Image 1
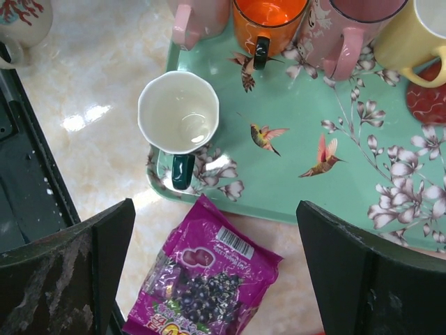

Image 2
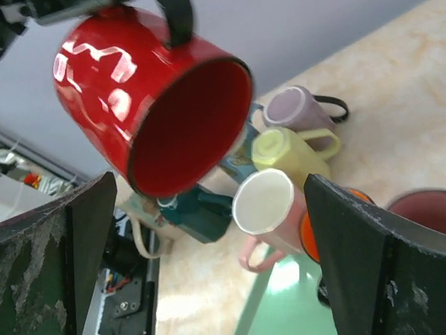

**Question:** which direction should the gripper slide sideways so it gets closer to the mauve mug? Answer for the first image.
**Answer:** Right.

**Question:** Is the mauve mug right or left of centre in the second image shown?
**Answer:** Right.

